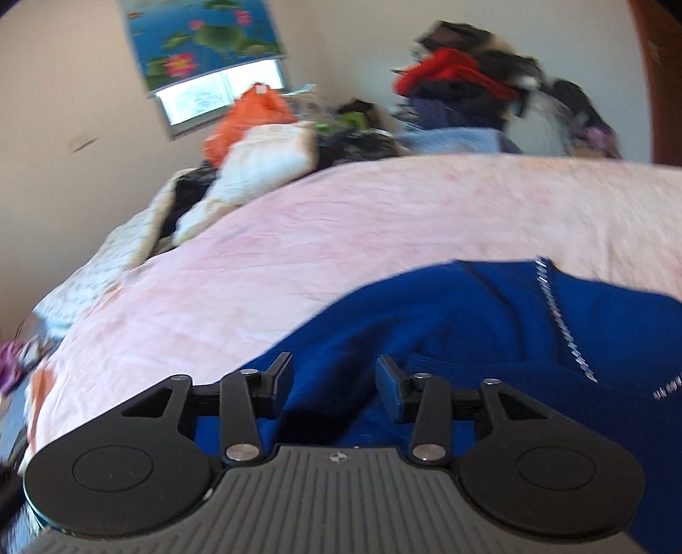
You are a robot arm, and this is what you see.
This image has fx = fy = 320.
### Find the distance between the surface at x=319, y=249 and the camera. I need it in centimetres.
44.1cm

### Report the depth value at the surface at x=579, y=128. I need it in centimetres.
128.3cm

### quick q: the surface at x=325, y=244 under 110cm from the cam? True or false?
True

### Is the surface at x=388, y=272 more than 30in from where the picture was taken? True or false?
False

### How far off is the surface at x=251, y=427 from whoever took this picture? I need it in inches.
2.5in

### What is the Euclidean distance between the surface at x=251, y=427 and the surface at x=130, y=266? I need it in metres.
0.873m

